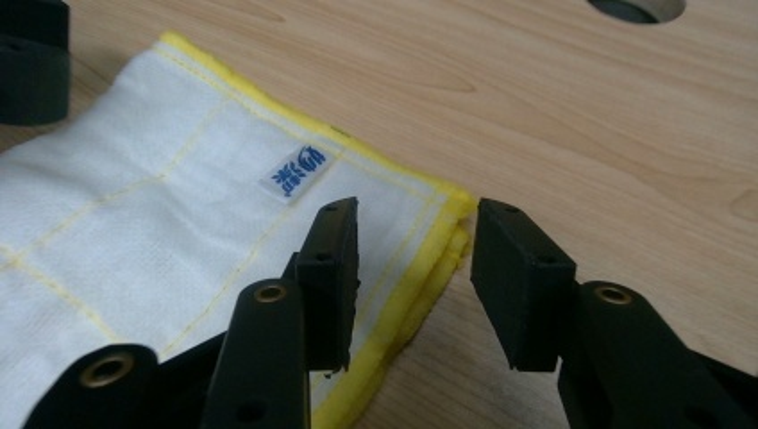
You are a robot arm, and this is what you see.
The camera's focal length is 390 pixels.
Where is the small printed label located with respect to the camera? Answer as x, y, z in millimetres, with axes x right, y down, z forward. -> [-26, -16, 133]
